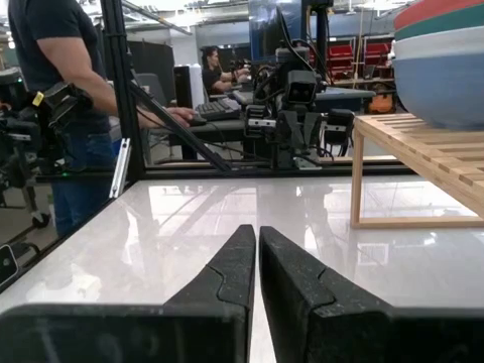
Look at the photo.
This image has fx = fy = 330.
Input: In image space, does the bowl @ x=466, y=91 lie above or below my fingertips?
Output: above
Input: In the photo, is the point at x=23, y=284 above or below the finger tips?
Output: below
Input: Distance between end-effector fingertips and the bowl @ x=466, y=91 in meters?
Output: 0.313
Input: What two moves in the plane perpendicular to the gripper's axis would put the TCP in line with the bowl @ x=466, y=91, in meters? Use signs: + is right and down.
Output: [0.218, -0.029]
